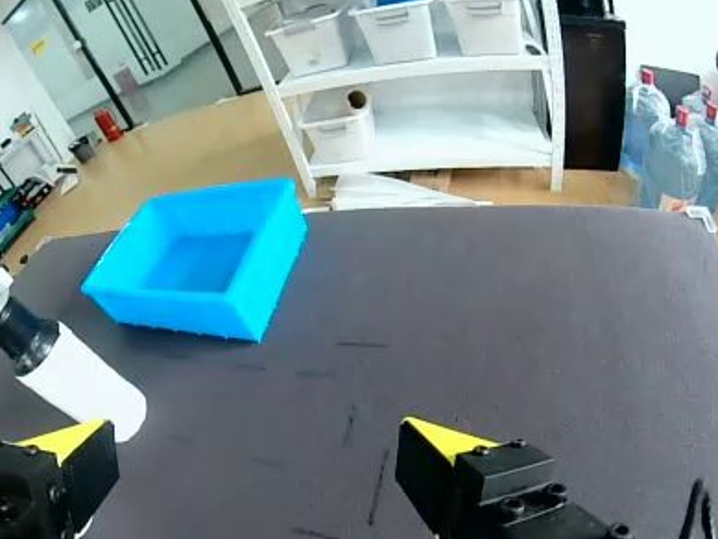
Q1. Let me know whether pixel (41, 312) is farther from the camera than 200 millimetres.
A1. Yes

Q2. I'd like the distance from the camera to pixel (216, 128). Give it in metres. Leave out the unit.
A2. 2.940

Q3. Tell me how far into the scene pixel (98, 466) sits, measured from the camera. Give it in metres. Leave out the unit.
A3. 0.083

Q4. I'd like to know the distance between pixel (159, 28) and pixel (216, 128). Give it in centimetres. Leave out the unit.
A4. 133.5

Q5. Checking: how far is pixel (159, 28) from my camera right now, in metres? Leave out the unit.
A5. 2.862

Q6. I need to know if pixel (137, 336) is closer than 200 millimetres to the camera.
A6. No

